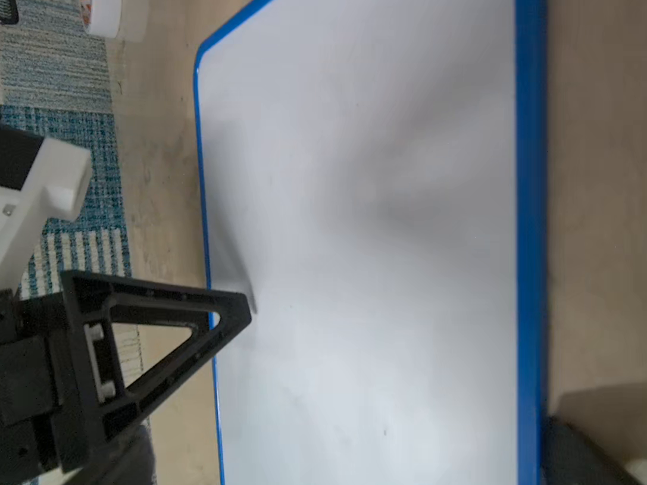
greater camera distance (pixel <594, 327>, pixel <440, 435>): pixel <440, 435>
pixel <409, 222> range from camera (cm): 12.7
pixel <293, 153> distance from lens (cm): 17.7
